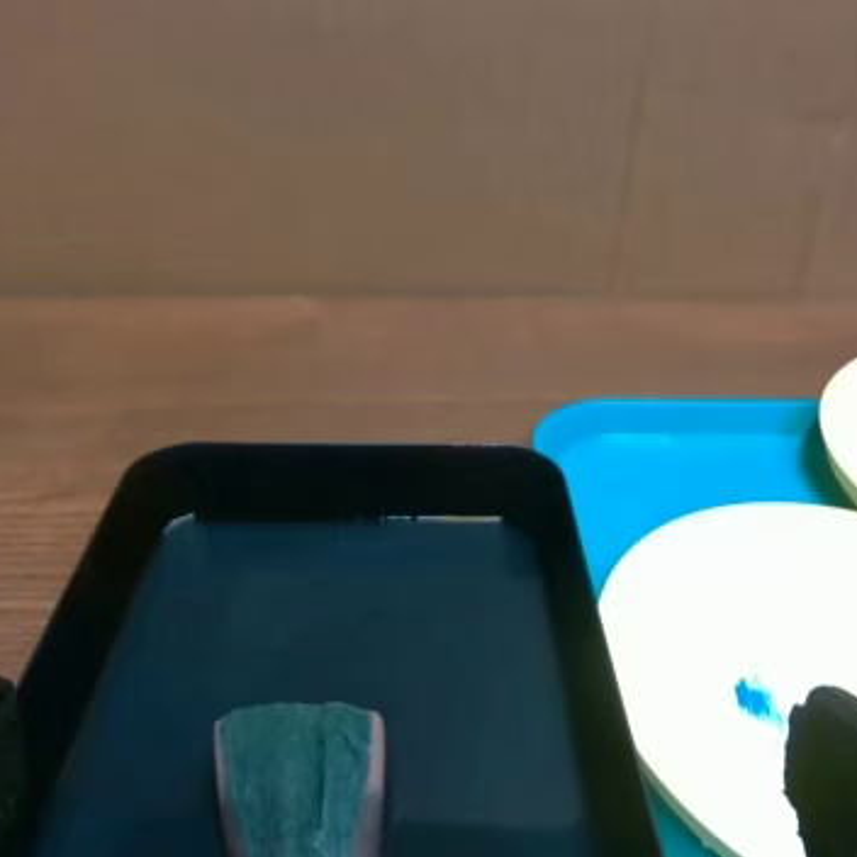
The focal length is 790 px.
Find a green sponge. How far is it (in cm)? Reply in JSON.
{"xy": [300, 753], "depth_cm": 23.7}
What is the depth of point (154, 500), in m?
0.351
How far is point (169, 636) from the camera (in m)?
0.310
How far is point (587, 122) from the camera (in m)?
0.548
